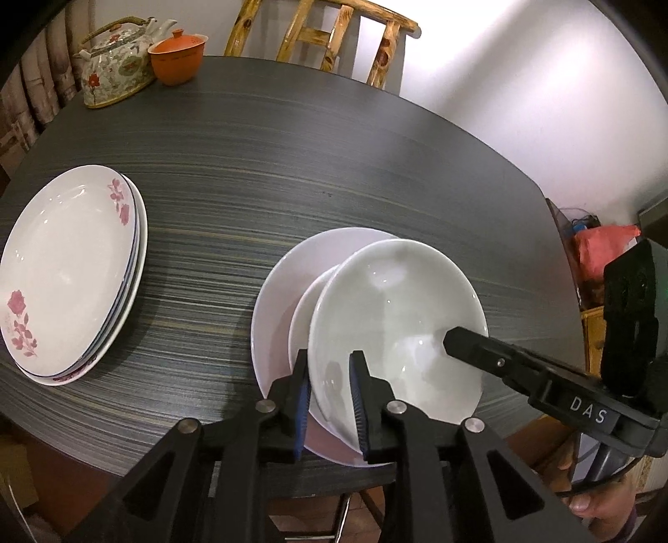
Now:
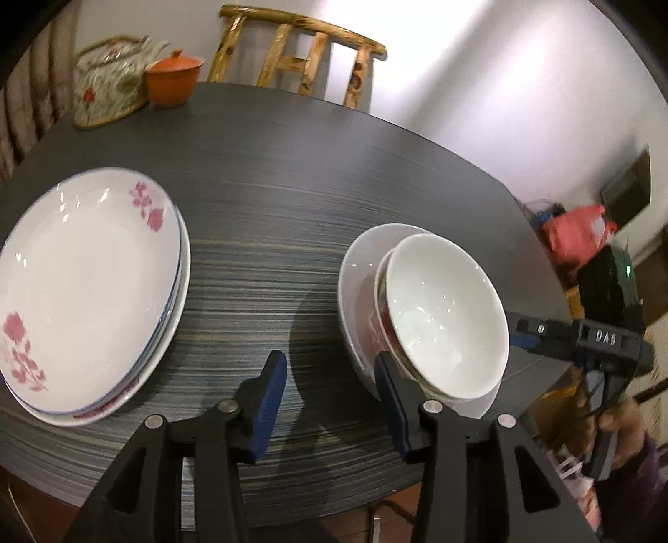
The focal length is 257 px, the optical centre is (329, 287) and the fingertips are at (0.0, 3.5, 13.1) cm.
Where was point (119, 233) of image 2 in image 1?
[100, 222]
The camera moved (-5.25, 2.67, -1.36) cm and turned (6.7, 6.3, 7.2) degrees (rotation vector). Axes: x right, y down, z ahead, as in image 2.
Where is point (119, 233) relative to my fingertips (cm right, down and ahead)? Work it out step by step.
In image 1: (100, 222)
Lens distortion: too large to triangulate
Estimated depth ≈ 13.9 cm
Right of the camera ≈ -15.5 cm
Down from the camera ≈ -4.0 cm
From the fingertips = (right, down, depth) − fingertips = (-15.5, -4.0, 13.9) − (0.0, 3.5, 13.1) = (-15.5, -7.5, 0.8) cm
Between the fingers? no
